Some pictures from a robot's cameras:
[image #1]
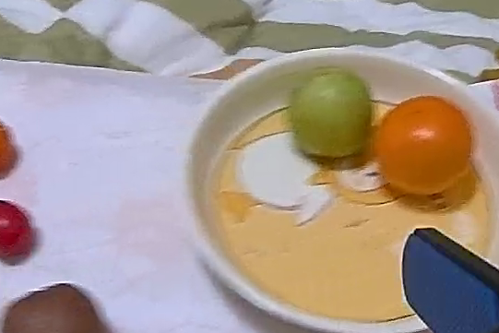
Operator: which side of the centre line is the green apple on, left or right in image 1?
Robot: right
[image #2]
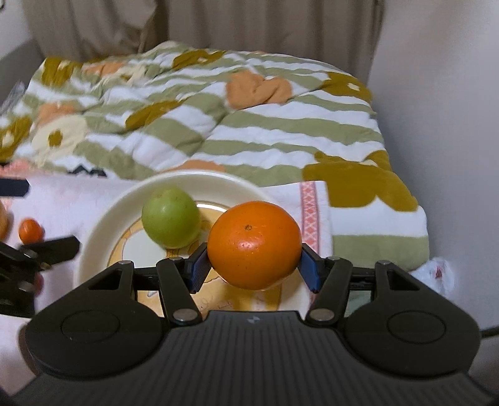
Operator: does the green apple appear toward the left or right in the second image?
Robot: left
